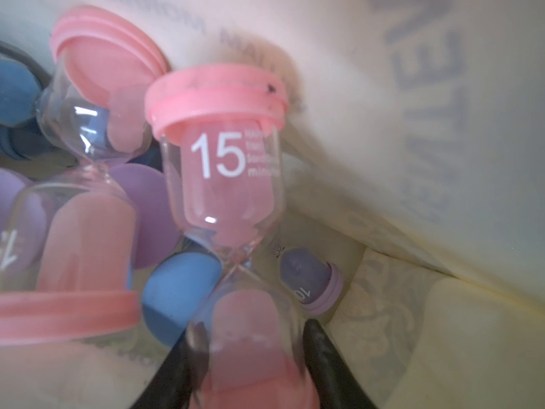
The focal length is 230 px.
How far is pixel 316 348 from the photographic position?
0.257 ft

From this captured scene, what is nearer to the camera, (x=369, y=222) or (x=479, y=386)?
(x=479, y=386)

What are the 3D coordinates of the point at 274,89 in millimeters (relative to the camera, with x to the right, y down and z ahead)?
(0, -29, 63)

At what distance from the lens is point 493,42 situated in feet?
0.170

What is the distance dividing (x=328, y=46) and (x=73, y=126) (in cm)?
10.2

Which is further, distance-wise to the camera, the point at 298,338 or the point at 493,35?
the point at 298,338

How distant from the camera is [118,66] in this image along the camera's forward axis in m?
0.087

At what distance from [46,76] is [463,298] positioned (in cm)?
26.2

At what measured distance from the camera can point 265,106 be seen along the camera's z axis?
0.062 metres

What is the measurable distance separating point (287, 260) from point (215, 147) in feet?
0.483

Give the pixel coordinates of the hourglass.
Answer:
(228, 177)

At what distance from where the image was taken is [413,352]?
14.2 cm

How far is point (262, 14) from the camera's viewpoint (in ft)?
0.198

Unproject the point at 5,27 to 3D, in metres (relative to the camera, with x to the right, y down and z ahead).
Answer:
(-0.128, -0.079, 0.098)

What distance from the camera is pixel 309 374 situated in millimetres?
77

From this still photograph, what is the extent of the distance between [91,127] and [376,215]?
152 millimetres

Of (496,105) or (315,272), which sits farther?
(315,272)

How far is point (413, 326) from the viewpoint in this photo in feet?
0.481
